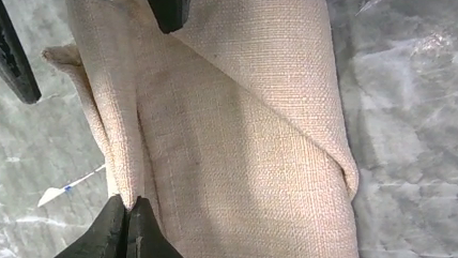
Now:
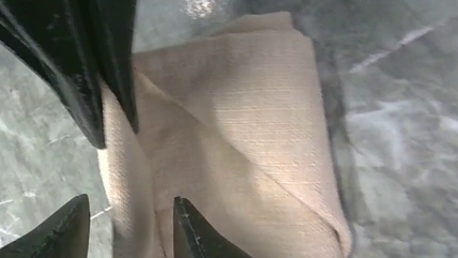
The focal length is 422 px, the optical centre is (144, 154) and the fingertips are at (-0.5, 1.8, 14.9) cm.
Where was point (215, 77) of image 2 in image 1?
[222, 7]
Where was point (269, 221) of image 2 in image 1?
[273, 162]
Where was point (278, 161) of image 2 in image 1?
[286, 95]
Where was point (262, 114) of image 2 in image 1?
[271, 45]
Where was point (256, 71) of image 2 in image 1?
out of view
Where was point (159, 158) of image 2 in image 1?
[156, 103]
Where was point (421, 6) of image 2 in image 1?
out of view
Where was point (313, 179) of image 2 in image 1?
[321, 114]
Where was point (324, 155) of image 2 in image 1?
[333, 91]
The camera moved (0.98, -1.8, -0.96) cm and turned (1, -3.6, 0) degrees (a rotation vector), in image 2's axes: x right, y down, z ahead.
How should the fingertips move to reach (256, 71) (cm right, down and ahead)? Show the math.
Same point in image 1: out of view, so can't triangulate
Depth by eye ~ 14.7 cm
Right of the camera = (x - centre x) * depth / focal length = (256 - 144) * 14.7 / 422 = 3.9 cm
Down from the camera = (y - centre y) * depth / focal length = (71 - 154) * 14.7 / 422 = -2.9 cm
Offset = (right, down, depth) - fingertips = (3.9, -2.9, 14.7) - (-0.5, 1.8, 14.9) = (4.4, -4.7, -0.2) cm
Would closing now pinch that exact spot? no
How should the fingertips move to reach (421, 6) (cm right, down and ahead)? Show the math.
Same point in image 1: out of view, so can't triangulate
Depth by eye ~ 14.0 cm
Right of the camera = (x - centre x) * depth / focal length = (421 - 144) * 14.0 / 422 = 9.2 cm
Down from the camera = (y - centre y) * depth / focal length = (6 - 154) * 14.0 / 422 = -4.9 cm
Offset = (right, down, depth) - fingertips = (9.2, -4.9, 14.0) - (-0.5, 1.8, 14.9) = (9.7, -6.7, -0.9) cm
Would closing now pinch that exact spot? no
